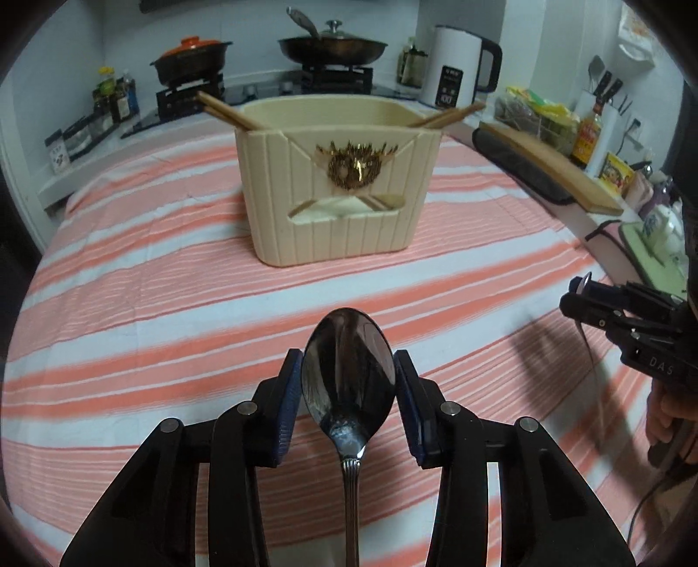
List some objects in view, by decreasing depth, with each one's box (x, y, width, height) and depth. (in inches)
black gas stove: [121, 67, 297, 72]; 19.2 in
beige plastic basket: [236, 95, 205, 171]; 7.1 in
wooden chopsticks: [408, 102, 78, 27]; 6.7 in
wooden chopsticks: [196, 91, 73, 40]; 4.9 in

